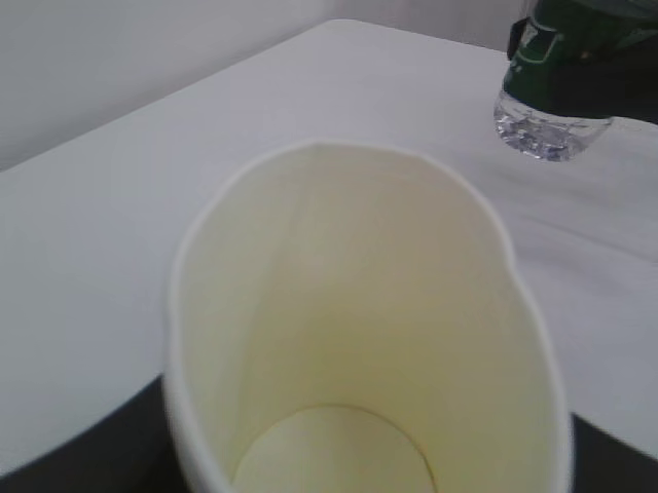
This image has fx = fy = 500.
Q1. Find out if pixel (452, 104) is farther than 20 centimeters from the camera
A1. yes

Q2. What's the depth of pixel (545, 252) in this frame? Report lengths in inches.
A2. approx. 12.4 inches

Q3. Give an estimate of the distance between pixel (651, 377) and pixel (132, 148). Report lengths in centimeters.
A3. approx. 36.3 centimeters

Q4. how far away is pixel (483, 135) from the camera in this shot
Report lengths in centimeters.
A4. approx. 44.3 centimeters

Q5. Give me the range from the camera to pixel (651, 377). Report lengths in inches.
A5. approx. 9.6 inches

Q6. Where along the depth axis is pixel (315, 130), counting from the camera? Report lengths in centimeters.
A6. approx. 43.0 centimeters

